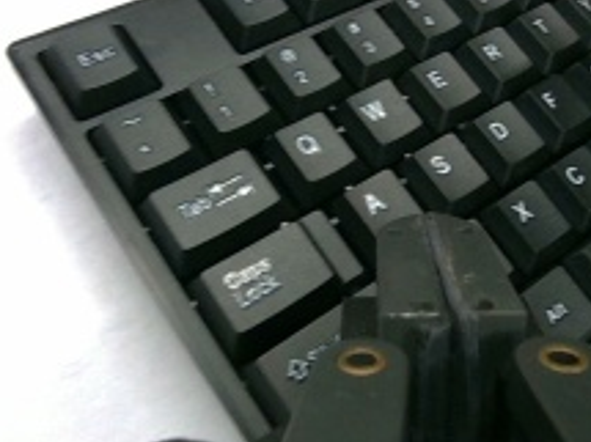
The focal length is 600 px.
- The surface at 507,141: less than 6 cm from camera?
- no
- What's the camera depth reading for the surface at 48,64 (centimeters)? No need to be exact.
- Depth: 13 cm.
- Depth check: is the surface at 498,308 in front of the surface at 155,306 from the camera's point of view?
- yes
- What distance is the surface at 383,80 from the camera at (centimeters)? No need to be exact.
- Roughly 14 cm.
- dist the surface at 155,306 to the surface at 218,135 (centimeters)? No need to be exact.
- They're about 4 cm apart.
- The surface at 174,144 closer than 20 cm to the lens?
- yes
